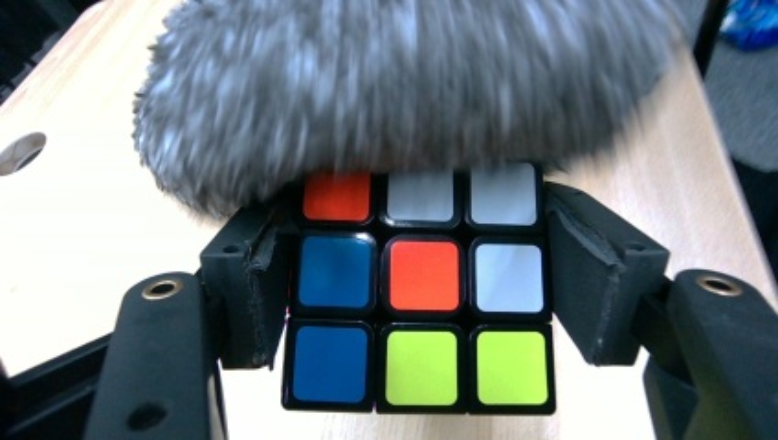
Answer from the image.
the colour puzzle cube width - 57 millimeters.
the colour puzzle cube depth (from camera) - 86 millimeters.
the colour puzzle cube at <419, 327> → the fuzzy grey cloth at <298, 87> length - 57 millimeters.
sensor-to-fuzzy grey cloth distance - 83 millimeters.
